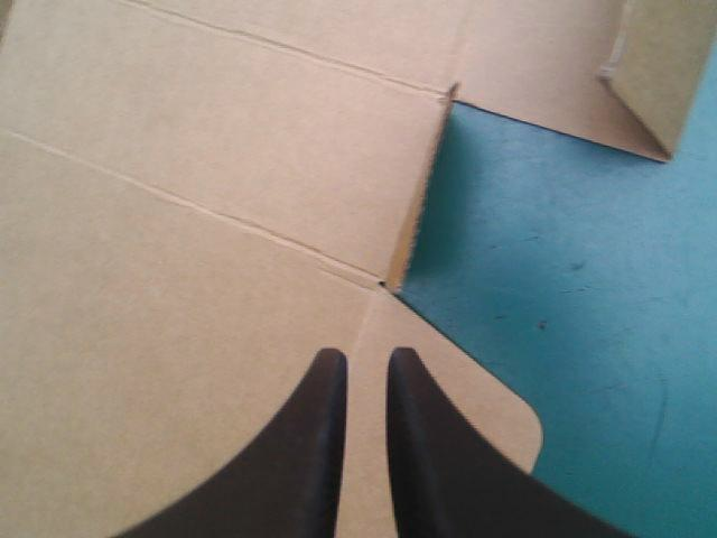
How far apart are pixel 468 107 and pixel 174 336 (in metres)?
0.206

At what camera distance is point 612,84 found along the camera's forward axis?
17.8 cm

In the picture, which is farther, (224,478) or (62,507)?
(62,507)

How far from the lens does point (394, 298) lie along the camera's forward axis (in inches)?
11.18

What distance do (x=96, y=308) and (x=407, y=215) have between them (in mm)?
195

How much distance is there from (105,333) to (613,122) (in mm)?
298

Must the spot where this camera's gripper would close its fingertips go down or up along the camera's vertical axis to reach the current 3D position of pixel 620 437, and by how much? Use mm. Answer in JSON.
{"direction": "down", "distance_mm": 57}

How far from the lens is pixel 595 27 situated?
258 mm

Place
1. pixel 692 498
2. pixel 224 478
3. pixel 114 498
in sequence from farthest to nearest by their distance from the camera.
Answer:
pixel 114 498 > pixel 692 498 > pixel 224 478

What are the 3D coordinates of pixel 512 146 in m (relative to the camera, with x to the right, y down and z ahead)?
(0.075, -0.047, 0.269)

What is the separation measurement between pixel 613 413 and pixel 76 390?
29.8 centimetres

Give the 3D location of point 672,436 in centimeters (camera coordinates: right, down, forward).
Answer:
(14.1, 8.7, 25.0)

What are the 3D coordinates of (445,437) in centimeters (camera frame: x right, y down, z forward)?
(1.3, 2.9, 8.3)

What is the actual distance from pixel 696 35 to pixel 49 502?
1.387 feet

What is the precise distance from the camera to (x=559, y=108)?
26.2 cm

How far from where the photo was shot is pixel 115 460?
1.078ft

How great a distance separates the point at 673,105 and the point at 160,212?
0.863ft

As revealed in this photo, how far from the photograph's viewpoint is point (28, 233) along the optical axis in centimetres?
34.7

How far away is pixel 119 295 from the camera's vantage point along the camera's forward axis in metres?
0.329

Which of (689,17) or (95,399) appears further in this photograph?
(95,399)

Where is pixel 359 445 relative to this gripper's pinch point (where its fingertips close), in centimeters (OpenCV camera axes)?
(-0.1, 7.3, 16.7)

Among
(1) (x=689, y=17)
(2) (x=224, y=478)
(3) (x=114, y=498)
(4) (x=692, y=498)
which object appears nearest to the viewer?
(2) (x=224, y=478)

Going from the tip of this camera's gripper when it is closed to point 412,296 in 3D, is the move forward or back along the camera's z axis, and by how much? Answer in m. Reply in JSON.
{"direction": "forward", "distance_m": 0.160}

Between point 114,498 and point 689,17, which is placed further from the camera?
point 114,498

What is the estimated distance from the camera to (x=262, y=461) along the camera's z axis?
7.7 centimetres

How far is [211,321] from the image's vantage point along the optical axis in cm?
31.3

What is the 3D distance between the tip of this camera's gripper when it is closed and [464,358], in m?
0.163
